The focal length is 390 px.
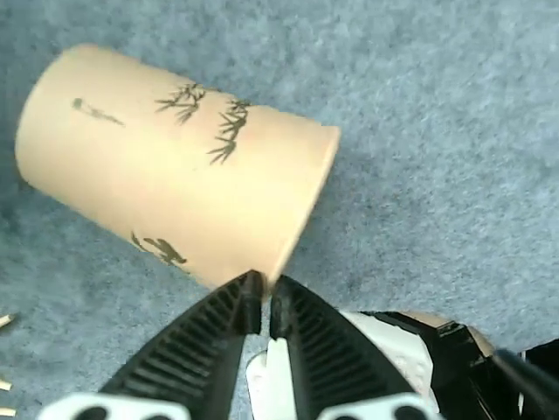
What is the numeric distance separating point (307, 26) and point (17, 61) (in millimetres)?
113

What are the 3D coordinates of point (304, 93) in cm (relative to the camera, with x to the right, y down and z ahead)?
(0.6, -4.7, 15.6)

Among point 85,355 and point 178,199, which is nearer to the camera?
point 178,199

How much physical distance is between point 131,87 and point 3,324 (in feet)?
0.546

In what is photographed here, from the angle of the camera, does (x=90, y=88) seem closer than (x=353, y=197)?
Yes

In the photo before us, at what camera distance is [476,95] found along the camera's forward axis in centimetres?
15.5

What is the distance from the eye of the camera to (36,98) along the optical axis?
131 mm

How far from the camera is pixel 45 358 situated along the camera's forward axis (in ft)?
0.763

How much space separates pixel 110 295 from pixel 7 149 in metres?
0.086

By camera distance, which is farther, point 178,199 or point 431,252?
point 431,252

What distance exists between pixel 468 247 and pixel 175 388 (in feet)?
0.506

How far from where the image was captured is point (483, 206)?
0.586ft

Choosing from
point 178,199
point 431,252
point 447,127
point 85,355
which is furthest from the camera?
point 85,355

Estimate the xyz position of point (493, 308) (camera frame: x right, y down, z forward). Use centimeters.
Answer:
(10.7, 5.1, 20.6)

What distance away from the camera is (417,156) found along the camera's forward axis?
168 mm

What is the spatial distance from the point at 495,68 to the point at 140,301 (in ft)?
0.648

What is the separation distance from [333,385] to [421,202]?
0.379 ft

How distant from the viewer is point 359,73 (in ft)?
0.499

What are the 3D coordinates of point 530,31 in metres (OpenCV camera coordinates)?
(0.088, -0.065, 0.144)

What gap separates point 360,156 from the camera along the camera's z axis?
0.169m

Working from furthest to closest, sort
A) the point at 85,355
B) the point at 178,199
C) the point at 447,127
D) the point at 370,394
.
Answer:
the point at 85,355
the point at 447,127
the point at 178,199
the point at 370,394

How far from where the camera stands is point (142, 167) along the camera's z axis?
12.8 cm

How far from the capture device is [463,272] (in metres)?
0.196
